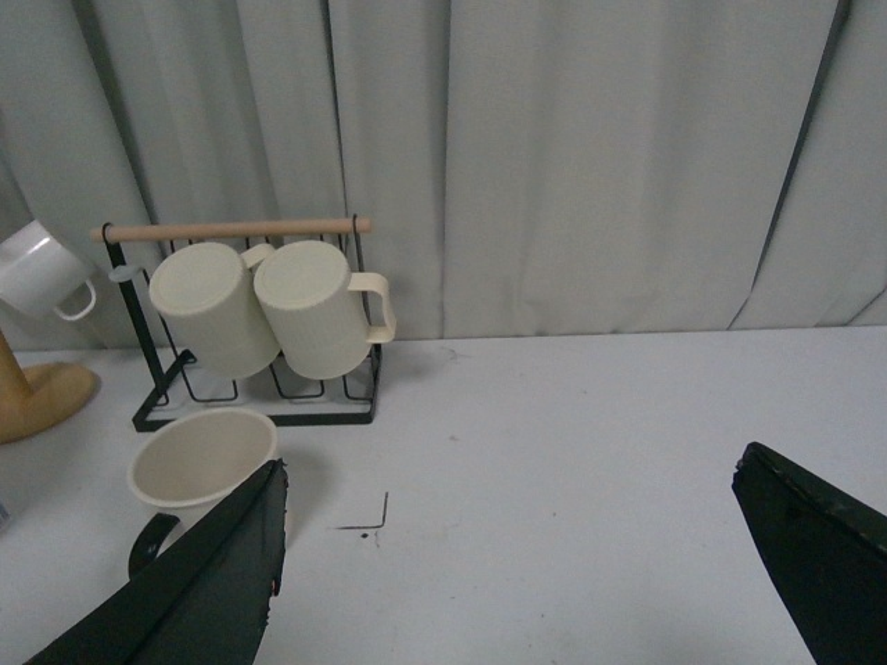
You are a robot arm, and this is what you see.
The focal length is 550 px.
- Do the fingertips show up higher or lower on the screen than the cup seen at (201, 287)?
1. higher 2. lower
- 2.
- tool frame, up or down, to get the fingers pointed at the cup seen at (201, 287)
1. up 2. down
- 2.
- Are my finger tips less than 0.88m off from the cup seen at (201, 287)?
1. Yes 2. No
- 1.
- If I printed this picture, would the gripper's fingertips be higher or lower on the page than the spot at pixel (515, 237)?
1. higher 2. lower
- 2.
